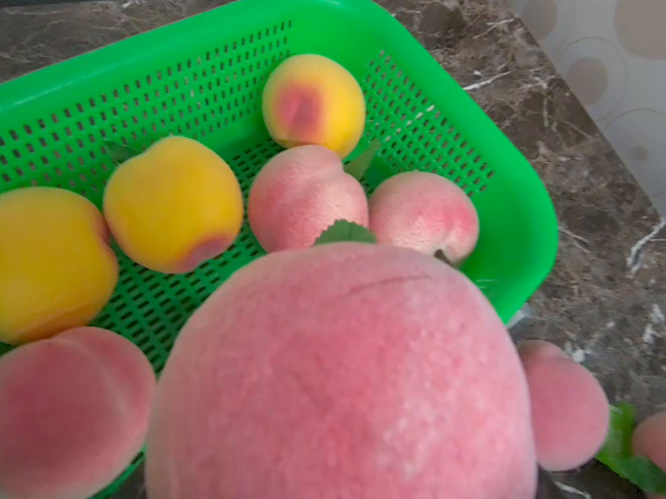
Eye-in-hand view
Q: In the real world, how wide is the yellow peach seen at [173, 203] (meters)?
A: About 0.077 m.
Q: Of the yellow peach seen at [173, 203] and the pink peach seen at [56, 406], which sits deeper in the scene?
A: The yellow peach.
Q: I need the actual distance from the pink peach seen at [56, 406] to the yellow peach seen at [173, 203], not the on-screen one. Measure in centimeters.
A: About 10.9 cm.
